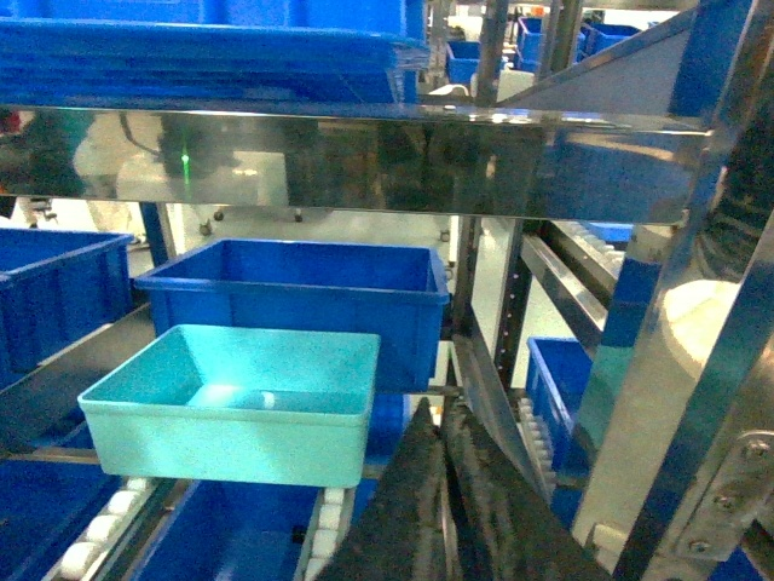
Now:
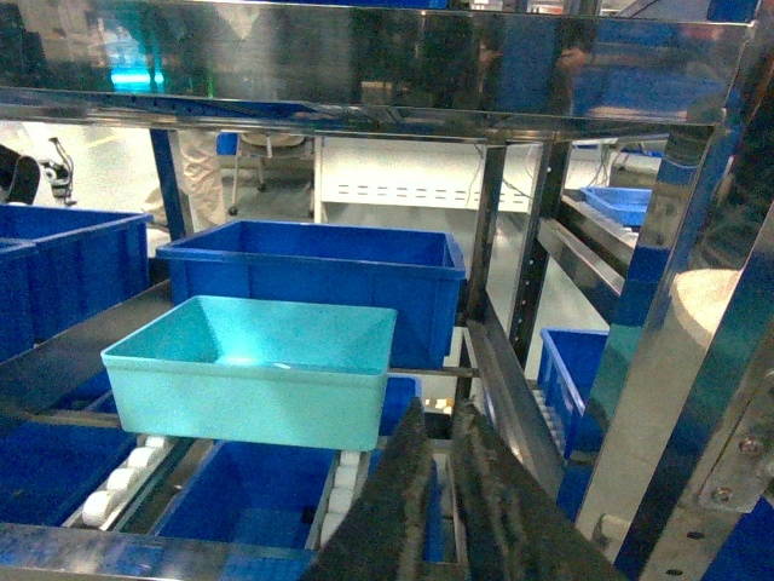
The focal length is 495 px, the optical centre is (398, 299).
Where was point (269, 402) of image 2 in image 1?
[251, 442]
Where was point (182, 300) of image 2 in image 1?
[162, 330]
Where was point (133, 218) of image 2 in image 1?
[113, 240]
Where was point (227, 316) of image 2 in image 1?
[210, 345]
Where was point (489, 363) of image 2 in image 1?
[474, 381]
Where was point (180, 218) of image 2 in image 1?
[160, 236]
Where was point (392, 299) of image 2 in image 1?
[376, 322]
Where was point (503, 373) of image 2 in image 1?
[488, 392]
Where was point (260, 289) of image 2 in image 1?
[242, 317]
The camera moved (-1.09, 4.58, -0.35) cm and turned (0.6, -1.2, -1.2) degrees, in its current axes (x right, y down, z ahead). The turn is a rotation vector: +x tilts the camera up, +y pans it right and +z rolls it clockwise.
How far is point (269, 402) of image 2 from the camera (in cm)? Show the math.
In image 1: (251, 442)
Lens distortion: small
Without the rotation = (251, 442) rotated by (-0.6, 1.2, 1.2) degrees = (259, 444)
Shift in y = 444 − 402 = 42 px
Pixels from centre = 444 − 299 = 145 px
Depth = (focal length × move down − pixels from centre × move ahead) ÷ shift = (495 × 4.58 − 145 × (-0.35)) ÷ 42 = (2267.1 − (-50.75)) ÷ 42 = 2317.85 ÷ 42 = 55.2 cm
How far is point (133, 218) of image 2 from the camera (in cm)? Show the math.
In image 1: (113, 240)
Lens distortion: small
Without the rotation = (113, 240) rotated by (-0.6, 1.2, 1.2) degrees = (128, 240)
Shift in y = 240 − 218 = 22 px
Pixels from centre = 240 − 299 = -59 px
Depth = (focal length × move down − pixels from centre × move ahead) ÷ shift = (495 × 4.58 − (-59) × (-0.35)) ÷ 22 = (2267.1 − 20.65) ÷ 22 = 2246.45 ÷ 22 = 102.1 cm
